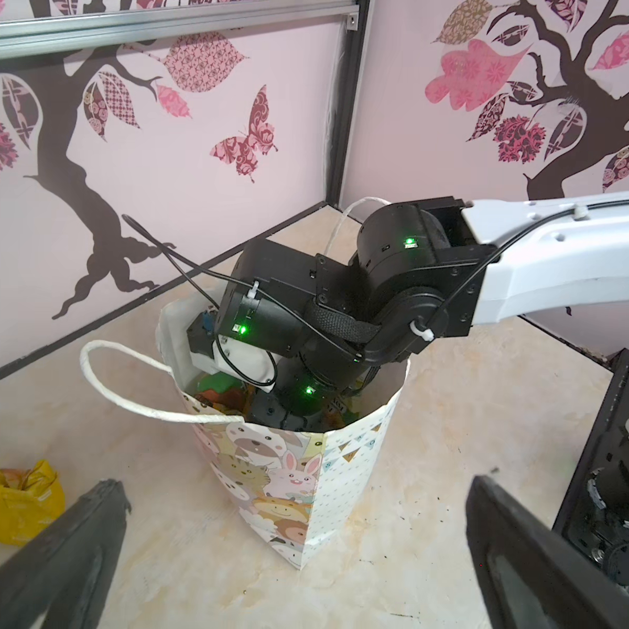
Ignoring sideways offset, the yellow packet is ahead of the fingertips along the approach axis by 192 mm.
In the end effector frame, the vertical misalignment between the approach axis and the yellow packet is 271 mm down.
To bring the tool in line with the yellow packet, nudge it left.
